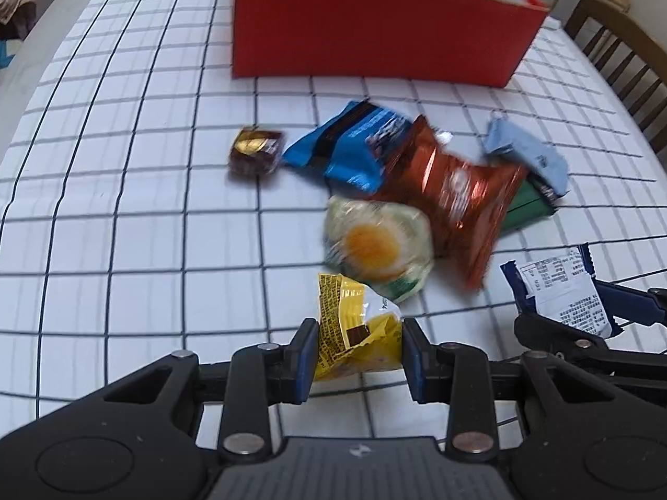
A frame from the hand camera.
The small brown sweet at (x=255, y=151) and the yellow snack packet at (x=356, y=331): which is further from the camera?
The small brown sweet.

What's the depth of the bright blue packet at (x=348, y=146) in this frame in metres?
0.24 metres.

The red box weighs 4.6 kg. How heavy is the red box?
4.6 kg

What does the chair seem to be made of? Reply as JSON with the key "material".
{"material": "wood"}

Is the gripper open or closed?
Closed on a packet

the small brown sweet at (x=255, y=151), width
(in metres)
0.03 metres.

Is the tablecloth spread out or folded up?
Spread out

